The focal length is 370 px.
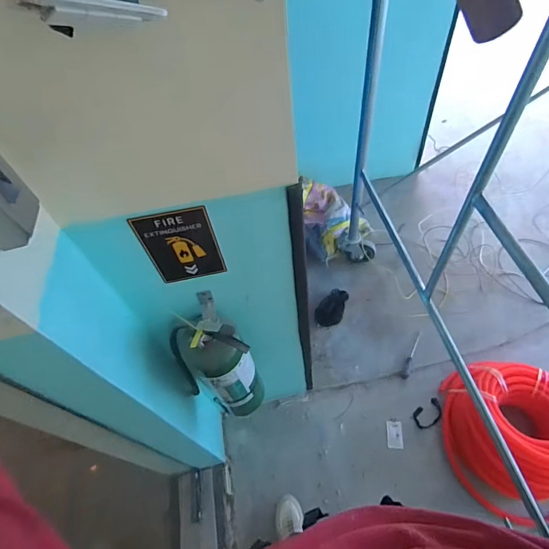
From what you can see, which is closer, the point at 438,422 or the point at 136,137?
the point at 136,137

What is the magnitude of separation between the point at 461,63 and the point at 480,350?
1.636m

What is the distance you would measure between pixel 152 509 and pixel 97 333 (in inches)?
36.38

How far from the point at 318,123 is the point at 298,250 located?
5.199 ft

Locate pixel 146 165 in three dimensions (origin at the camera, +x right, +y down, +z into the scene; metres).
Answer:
(-0.190, -0.163, 0.557)

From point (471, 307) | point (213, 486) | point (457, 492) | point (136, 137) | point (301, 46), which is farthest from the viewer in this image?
point (301, 46)

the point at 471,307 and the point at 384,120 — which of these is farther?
the point at 384,120

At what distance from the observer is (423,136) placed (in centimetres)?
190.5

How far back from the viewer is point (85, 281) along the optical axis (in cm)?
63.9

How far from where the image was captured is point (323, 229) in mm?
1742

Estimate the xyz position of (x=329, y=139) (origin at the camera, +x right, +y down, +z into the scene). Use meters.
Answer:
(0.327, -0.795, 2.117)

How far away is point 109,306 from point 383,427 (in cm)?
109.4

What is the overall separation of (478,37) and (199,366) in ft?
2.473

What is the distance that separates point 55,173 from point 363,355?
50.81 inches

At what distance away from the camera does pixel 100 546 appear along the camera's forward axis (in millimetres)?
1244

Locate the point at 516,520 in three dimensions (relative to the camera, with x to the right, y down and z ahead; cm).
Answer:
(72.2, 73.4, 107.5)

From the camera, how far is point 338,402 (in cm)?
143.3

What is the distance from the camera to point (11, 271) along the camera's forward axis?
0.472m

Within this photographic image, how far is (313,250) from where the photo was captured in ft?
5.829

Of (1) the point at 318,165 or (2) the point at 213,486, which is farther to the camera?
(1) the point at 318,165

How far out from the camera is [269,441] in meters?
1.393

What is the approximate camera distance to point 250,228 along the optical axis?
4.225 ft

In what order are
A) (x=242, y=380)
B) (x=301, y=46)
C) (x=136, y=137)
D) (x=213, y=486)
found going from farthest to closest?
(x=301, y=46)
(x=213, y=486)
(x=242, y=380)
(x=136, y=137)
